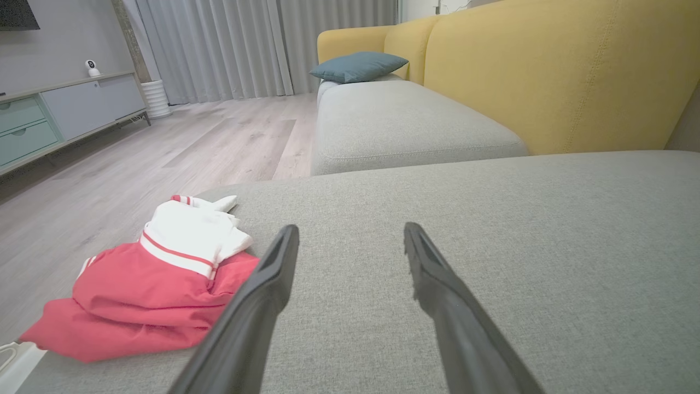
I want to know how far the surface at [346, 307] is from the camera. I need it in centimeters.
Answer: 23.7 cm.
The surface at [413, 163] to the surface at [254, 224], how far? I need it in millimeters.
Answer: 437 mm.
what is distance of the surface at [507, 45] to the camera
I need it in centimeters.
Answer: 79.3 cm.
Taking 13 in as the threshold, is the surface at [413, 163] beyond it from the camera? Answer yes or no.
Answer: Yes.
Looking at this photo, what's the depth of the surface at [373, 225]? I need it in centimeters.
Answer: 33.0 cm.
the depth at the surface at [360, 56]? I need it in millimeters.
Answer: 1768 mm.
